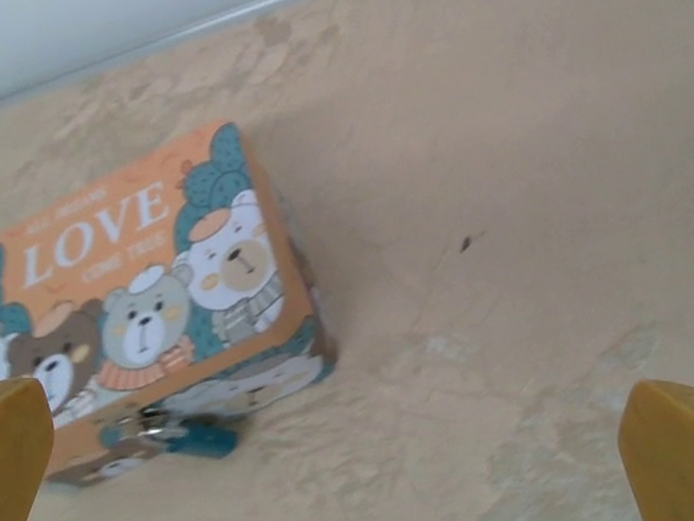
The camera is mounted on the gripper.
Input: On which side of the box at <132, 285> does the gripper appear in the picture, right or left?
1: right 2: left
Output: 1
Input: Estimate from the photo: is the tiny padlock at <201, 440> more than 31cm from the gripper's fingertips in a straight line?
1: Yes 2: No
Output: 2
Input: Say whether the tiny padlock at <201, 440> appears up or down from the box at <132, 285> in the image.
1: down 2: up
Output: 1
